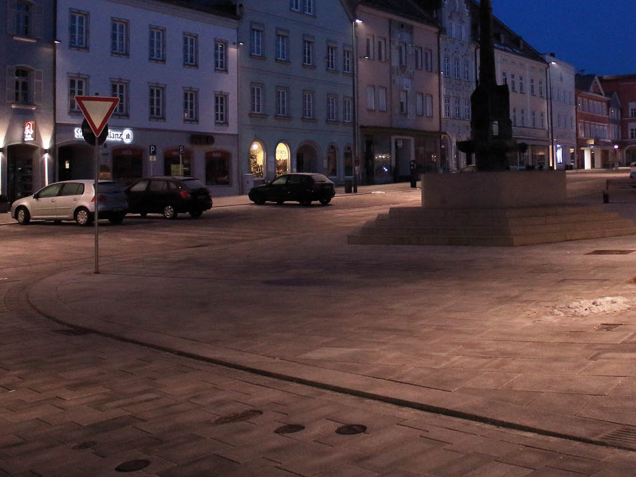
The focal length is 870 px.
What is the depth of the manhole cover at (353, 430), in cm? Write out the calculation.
Edge pixels: (335, 429), (367, 429)
Physical size: about 19.3 cm
Apparent size = 367 - 335 = 32 px
Depth = focal length * physical size / apparent size = 870 * 19.3 / 32 = 524.7 cm
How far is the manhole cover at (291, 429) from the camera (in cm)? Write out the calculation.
Edge pixels: (274, 430), (305, 427)
Physical size: about 18.9 cm
Apparent size = sqrt((305 - 274)^2 + (430 - 427)^2) = 31 px
Depth = focal length * physical size / apparent size = 870 * 18.9 / 31 = 530.4 cm
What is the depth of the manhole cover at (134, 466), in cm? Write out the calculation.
Edge pixels: (114, 468), (150, 462)
Physical size: about 19.9 cm
Apparent size = sqrt((150 - 114)^2 + (468 - 462)^2) = 36 px
Depth = focal length * physical size / apparent size = 870 * 19.9 / 36 = 480.9 cm
